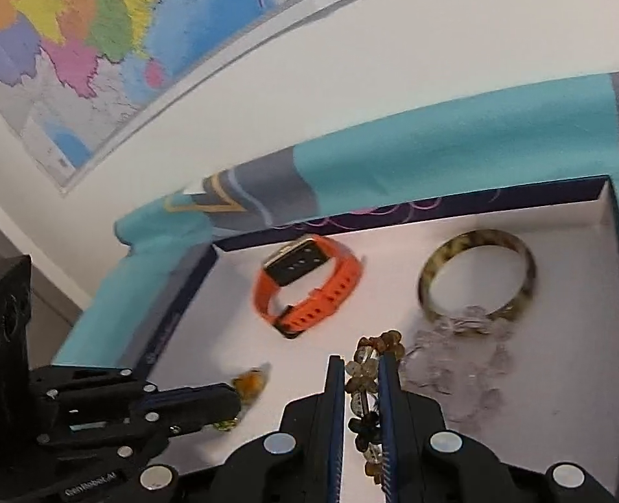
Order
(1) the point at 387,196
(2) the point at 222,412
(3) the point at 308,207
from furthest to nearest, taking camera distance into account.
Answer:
(3) the point at 308,207 → (1) the point at 387,196 → (2) the point at 222,412

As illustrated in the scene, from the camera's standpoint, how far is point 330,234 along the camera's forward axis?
0.259 m

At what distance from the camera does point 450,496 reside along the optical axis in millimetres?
59

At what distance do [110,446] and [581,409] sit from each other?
0.660 ft

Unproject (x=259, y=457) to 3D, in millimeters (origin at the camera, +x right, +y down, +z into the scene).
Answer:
(-10, 39, 68)

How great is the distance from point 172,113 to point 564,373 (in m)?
0.412

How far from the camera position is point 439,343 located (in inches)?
6.79

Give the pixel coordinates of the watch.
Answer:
[305, 288]

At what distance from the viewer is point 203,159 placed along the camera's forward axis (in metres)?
0.428

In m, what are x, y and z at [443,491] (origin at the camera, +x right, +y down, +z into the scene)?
(0.023, 0.044, 0.060)

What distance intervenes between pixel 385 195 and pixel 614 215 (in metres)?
0.190

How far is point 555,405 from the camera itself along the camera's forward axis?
0.403ft

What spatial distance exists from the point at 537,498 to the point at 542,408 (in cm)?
8.8

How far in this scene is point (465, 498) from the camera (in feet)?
0.172

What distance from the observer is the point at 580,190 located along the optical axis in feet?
0.503

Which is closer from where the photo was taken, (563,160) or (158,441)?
(158,441)

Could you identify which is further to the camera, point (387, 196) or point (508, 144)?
point (387, 196)

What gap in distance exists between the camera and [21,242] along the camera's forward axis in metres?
1.203
